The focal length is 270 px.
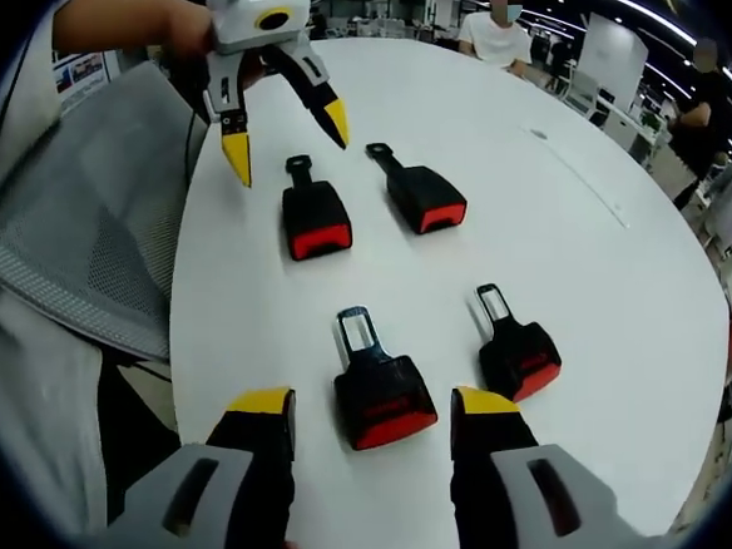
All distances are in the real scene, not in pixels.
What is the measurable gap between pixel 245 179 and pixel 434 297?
0.177m

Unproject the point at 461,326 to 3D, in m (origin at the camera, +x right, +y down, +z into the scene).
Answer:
(0.070, 0.038, 0.182)

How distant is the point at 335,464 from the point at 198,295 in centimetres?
16.2

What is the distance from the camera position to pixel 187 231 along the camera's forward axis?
0.738 ft

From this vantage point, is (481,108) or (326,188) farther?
(481,108)

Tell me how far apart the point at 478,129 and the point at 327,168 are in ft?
0.958

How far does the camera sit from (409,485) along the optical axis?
11.8 cm

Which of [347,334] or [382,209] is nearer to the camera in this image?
[347,334]

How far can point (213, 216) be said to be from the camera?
23.7 centimetres

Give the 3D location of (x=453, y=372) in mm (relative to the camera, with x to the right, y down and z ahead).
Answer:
(58, 65, 162)

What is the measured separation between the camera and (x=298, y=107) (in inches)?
15.96

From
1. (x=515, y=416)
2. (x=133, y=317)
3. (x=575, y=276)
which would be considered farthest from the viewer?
(x=575, y=276)

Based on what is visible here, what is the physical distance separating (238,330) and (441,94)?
587 millimetres

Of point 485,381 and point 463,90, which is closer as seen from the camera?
point 485,381

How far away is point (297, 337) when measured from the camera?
172 mm

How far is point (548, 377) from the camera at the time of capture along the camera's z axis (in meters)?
0.138

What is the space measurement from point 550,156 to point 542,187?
6.39 inches

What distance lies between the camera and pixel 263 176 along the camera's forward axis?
278mm

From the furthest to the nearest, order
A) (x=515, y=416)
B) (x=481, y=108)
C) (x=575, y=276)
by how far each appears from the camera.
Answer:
(x=481, y=108) > (x=575, y=276) > (x=515, y=416)

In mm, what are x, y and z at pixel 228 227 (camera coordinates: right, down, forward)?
(-131, -46, 228)

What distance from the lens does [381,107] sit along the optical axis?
40.5 centimetres

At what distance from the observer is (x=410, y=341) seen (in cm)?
17.4

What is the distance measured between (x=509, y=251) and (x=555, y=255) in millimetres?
66
